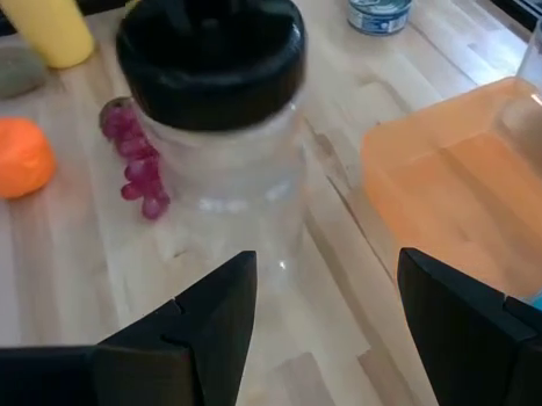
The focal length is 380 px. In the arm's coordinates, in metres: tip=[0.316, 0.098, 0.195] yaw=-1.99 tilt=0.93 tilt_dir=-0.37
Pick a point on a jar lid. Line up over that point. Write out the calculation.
Jar lid: at (212, 53)
Spot straight below the gripper: (333, 377)
Offset right in the picture ≈ -0.034 m
Offset up in the picture ≈ 0.056 m
Picture right, in the arm's axes = (cos(yaw), sin(yaw)) = (cos(-1.99), sin(-1.99)) = (-0.407, -0.913)
Picture up, in the arm's axes = (-sin(yaw), cos(yaw)) = (0.913, -0.407)
Move = offset right * picture right + offset up * picture up = -0.034 * (-0.407, -0.913) + 0.056 * (0.913, -0.407) = (0.065, 0.008) m
New position = tip + move = (0.316, 0.098) + (0.065, 0.008) = (0.381, 0.106) m
Distance to move = sqrt(0.065^2 + 0.008^2) = 0.065 m
Lined up before moving (within 0.02 m)? 0.065 >= 0.02, so no
